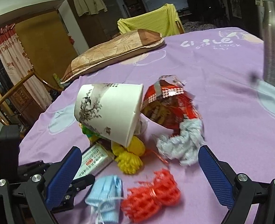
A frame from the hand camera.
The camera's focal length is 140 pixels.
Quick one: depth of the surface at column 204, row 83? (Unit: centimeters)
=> 30.5
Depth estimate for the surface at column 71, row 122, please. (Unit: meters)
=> 0.393
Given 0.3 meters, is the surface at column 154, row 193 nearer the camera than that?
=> Yes.
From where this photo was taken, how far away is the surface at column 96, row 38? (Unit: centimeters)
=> 226.7
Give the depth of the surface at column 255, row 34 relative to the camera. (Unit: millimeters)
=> 1107
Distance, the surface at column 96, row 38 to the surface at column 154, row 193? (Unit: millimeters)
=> 2652
